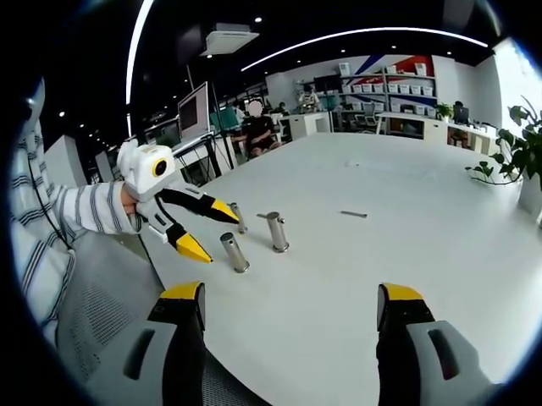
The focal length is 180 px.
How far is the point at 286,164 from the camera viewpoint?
25.63 inches

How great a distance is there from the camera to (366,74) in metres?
3.68

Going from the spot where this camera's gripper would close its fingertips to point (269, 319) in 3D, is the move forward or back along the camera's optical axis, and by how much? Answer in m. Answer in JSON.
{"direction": "forward", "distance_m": 0.057}

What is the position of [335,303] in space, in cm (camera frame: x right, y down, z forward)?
(6.3, 11.3, 18.4)

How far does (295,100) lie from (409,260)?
6.10m

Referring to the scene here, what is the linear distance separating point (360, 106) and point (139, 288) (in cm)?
573.7

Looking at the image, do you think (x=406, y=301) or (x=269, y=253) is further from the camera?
(x=269, y=253)

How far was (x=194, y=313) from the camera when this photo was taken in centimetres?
7.2

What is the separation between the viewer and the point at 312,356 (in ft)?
0.44

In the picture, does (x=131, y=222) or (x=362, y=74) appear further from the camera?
(x=362, y=74)

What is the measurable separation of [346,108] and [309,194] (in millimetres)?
5480

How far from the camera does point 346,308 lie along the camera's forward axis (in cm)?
17.5

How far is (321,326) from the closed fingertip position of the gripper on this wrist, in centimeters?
8.8

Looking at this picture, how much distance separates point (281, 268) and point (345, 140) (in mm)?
797

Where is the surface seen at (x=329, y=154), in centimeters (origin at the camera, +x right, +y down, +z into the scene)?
(18.7, -20.9, 67.3)

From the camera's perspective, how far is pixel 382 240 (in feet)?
0.82

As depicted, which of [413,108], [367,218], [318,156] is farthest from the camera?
[413,108]

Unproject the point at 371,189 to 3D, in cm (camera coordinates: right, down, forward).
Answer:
(21.1, -4.4, 39.0)

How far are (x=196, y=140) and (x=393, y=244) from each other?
0.73 meters

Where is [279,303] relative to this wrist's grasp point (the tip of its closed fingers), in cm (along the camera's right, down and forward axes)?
(-0.7, 5.6, 7.4)

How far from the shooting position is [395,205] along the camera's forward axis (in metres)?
0.32

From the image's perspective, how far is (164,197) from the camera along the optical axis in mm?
232

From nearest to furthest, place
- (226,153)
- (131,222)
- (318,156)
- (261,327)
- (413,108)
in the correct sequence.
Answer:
1. (261,327)
2. (131,222)
3. (318,156)
4. (226,153)
5. (413,108)

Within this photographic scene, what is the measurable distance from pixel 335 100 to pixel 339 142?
12.401 feet

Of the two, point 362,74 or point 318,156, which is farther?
point 362,74

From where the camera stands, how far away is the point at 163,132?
405.3 cm

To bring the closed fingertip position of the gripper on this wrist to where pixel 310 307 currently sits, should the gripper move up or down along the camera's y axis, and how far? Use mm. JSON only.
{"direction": "down", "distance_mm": 56}
